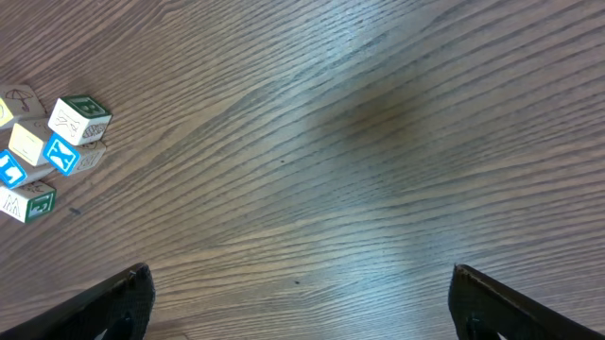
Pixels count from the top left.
<question>How much farther forward along the tool axis is the pale whitish block located at (x=30, y=136) than the fingertips, in centimetres? No need to be exact. Number only.</question>
<answer>18</answer>
<question>How far do I need to slide sideways to line up with the pale whitish block located at (x=30, y=136), in centimetres? No need to be exact. Number only. Positive means right.</question>
<answer>-24</answer>
